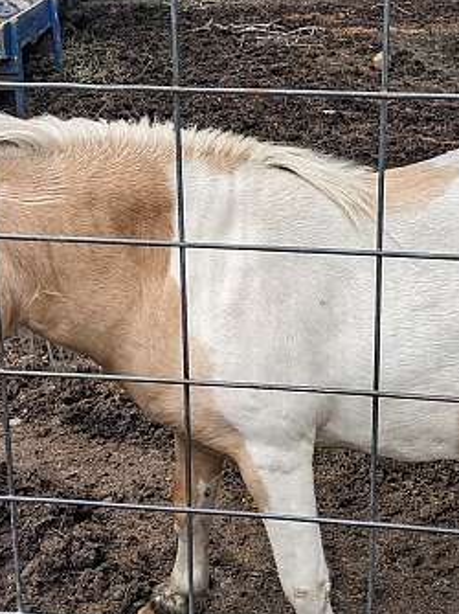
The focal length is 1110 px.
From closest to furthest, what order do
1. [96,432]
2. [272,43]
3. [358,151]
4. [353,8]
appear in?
[96,432] → [358,151] → [272,43] → [353,8]

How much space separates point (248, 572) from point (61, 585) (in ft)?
1.82

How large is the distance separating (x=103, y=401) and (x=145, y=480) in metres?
0.62

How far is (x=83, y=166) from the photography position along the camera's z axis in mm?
2685

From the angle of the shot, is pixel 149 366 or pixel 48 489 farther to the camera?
pixel 48 489

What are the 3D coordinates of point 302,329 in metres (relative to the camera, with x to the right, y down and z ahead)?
(0.17, 0.05, 2.65)

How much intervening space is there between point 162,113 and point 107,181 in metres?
5.40

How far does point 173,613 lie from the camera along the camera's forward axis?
3.26 meters

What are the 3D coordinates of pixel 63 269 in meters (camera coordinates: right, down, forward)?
(-0.39, -0.09, 2.71)

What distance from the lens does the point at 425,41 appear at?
38.5 feet

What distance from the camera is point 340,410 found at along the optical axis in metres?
2.75

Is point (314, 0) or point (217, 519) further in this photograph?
point (314, 0)

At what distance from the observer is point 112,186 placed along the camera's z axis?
267 centimetres

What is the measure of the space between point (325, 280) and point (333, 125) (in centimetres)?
567

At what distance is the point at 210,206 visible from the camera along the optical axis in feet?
8.90

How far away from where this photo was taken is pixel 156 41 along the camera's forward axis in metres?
12.4

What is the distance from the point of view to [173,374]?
274 cm

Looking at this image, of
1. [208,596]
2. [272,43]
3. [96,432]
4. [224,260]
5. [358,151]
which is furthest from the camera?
[272,43]

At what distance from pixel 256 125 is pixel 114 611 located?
535cm

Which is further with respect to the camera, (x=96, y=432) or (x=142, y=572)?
(x=96, y=432)

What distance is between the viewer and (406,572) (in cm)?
342

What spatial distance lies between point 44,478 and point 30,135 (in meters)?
1.67

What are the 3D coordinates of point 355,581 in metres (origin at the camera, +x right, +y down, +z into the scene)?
(0.38, 0.82, 3.37)
